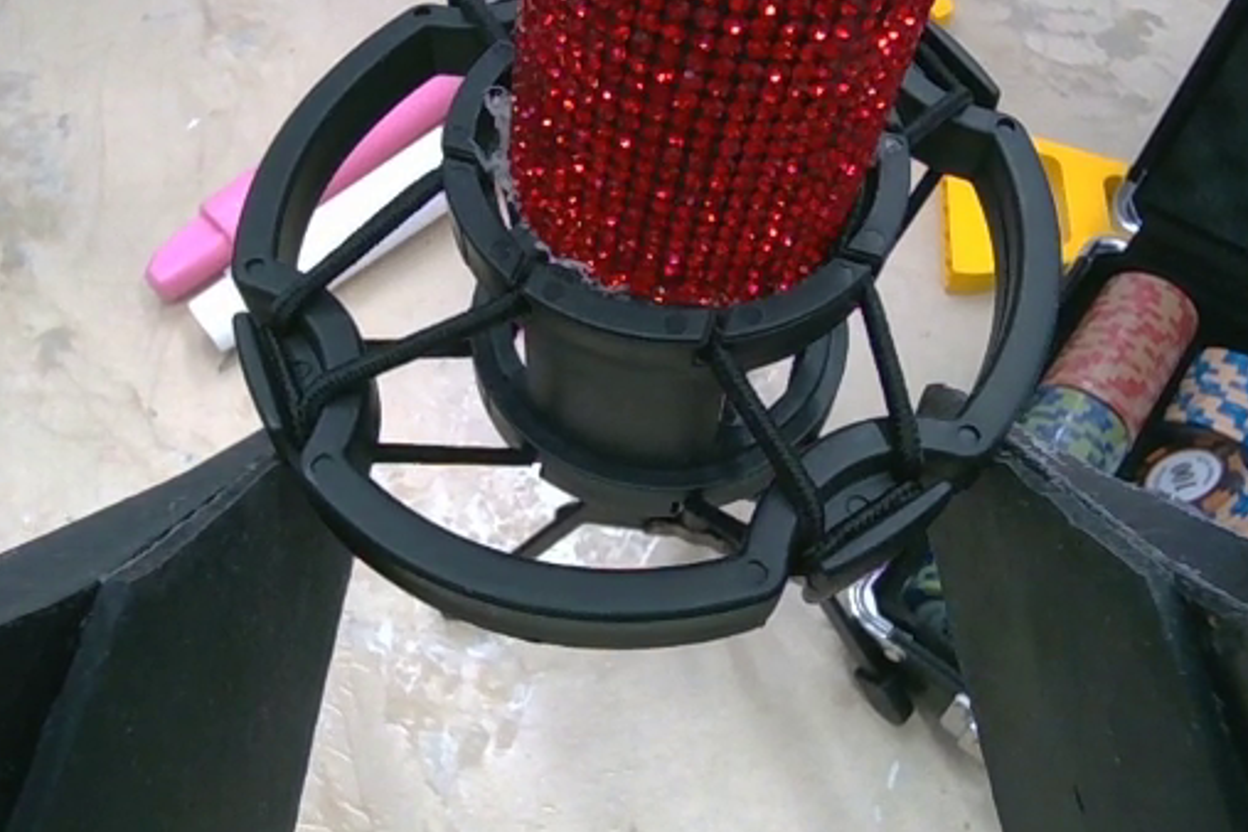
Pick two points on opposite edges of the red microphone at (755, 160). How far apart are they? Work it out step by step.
True span: about 9.7 cm
Edges: (267, 158), (1037, 162)
Apparent span = sqrt((1037 - 267)^2 + (162 - 158)^2) = 770 px
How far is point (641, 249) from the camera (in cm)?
10.5
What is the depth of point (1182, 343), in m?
0.414
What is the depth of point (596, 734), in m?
0.364
